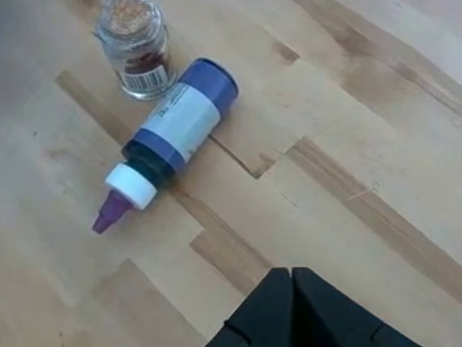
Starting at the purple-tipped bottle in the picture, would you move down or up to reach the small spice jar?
up

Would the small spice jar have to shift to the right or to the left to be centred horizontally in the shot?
right

